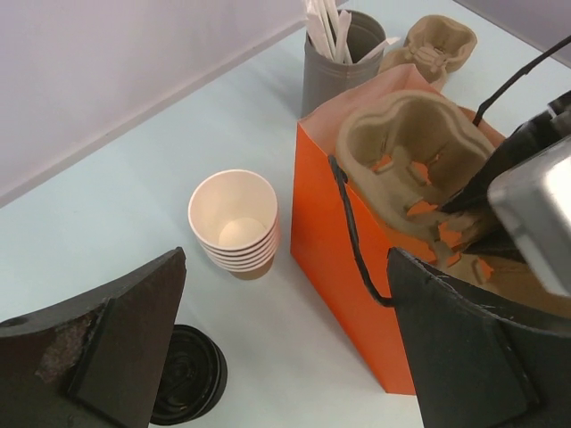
Taking depth into account, what's the distance between the spot at x=248, y=109 and the spot at x=551, y=188?
55.2 centimeters
Do you think the spot at x=551, y=188 or the spot at x=92, y=77 is closer to the camera?
The spot at x=551, y=188
So how far away from us is the spot at x=477, y=76 in this picture?
62.4 centimeters
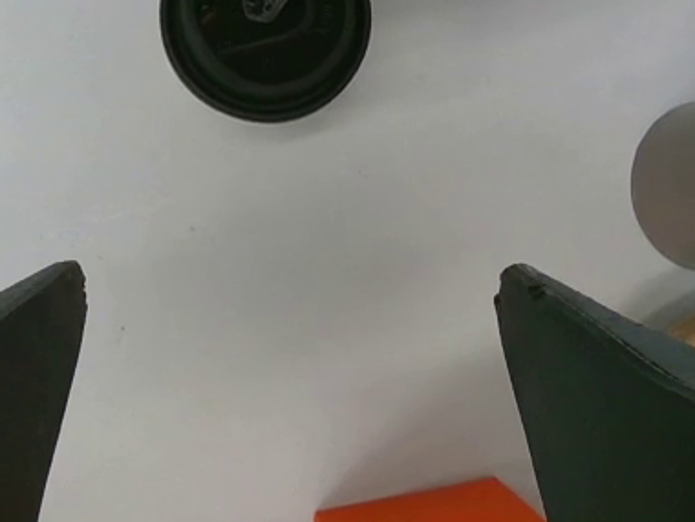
Taking depth into account, what's the distance between the spot at x=679, y=94 and the spot at x=673, y=178?
6.9 centimeters
So how far away from us is the spot at x=383, y=484 in this picture?
41.7 centimeters
